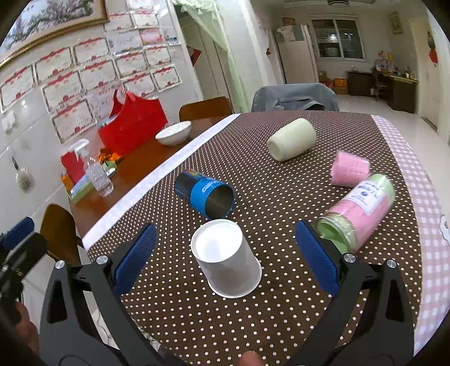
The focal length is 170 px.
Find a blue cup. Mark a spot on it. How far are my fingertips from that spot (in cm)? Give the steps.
Where the fingertips would meet: at (226, 222), depth ≈ 12.9 cm
Blue cup: at (207, 194), depth ≈ 26.2 cm
Forward = object depth − fingertip depth = 26.2 − 12.9 = 13.3 cm
Right of the fingertips ≈ -2.9 cm
Down from the fingertips ≈ -0.5 cm
Straight-line distance = √(forward² + right² + down²) = √(13.3² + (-2.9)² + (-0.5)²) = 13.6 cm
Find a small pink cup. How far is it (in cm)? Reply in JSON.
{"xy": [350, 169], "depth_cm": 23.3}
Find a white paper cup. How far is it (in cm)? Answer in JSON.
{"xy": [221, 249], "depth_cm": 14.6}
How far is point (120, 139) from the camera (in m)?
0.80
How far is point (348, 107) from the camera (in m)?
2.47
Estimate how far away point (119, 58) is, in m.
0.83
